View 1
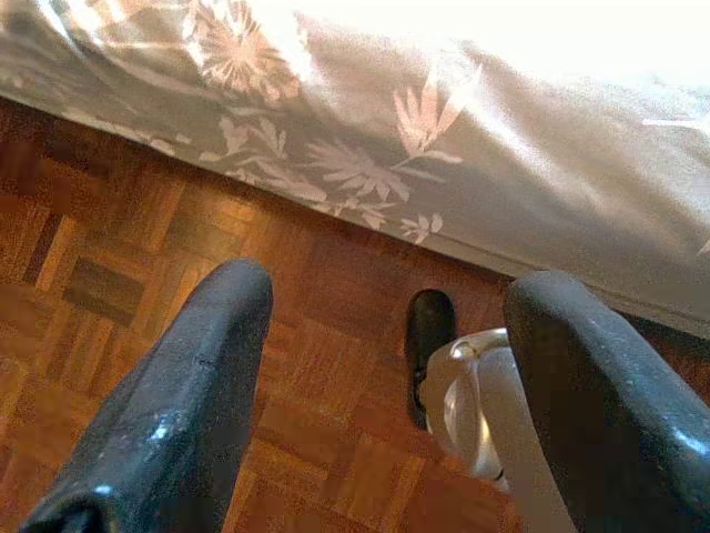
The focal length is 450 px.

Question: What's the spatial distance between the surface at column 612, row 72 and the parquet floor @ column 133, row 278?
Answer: About 71.7 cm

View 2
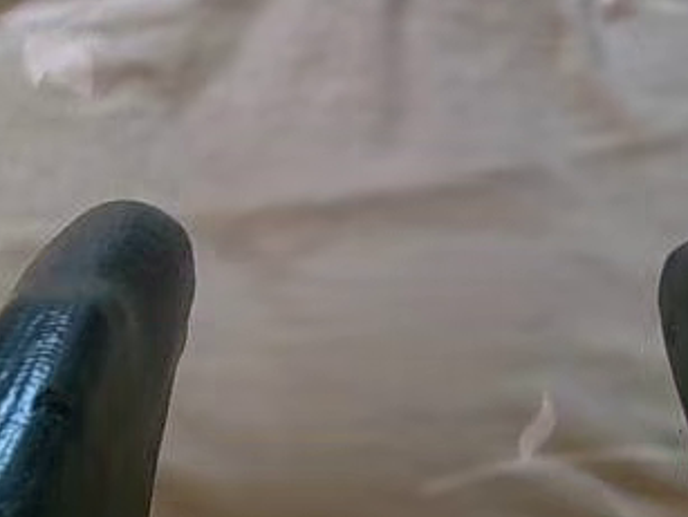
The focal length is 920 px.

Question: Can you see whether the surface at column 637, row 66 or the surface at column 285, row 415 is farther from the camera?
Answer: The surface at column 637, row 66

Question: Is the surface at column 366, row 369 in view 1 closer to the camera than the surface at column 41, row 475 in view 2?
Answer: No

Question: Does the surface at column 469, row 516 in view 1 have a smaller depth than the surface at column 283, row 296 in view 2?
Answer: No

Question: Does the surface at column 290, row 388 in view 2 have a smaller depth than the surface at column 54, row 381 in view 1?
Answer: Yes

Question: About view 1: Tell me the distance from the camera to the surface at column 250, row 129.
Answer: About 35.0 cm

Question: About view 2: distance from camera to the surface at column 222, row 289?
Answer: About 31.6 cm

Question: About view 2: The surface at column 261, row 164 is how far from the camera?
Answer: About 33.9 cm

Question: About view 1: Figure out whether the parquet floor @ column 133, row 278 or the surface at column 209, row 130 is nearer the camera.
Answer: The surface at column 209, row 130

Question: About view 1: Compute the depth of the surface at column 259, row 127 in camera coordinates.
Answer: About 34.0 cm

